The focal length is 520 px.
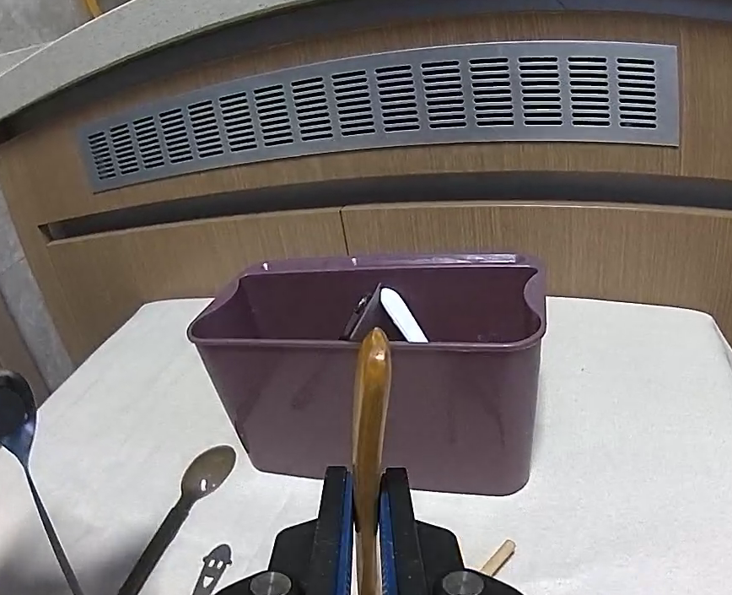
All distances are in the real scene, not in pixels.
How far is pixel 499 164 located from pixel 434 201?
0.222 ft

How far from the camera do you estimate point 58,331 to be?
69.7 cm

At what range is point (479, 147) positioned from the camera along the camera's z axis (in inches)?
15.56

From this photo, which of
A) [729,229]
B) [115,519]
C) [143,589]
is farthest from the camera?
[729,229]

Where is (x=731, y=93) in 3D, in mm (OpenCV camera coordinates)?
(274, -163, 300)

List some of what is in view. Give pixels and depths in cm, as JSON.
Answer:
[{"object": "purple plastic caddy", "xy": [453, 409], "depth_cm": 24.4}]

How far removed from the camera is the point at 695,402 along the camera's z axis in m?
0.295

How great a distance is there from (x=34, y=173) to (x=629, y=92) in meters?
0.660

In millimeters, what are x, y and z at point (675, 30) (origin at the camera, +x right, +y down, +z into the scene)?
(224, -203, 296)

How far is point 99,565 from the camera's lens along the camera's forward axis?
0.847ft

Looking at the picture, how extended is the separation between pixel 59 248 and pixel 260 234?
322 millimetres

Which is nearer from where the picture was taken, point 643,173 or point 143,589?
point 143,589

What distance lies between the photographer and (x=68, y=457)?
0.356 meters

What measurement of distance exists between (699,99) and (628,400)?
234mm

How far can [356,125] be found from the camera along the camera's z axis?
417 mm

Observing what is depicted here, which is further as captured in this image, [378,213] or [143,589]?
[378,213]

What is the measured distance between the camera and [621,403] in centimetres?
31.1

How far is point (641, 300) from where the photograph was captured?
40.5 cm
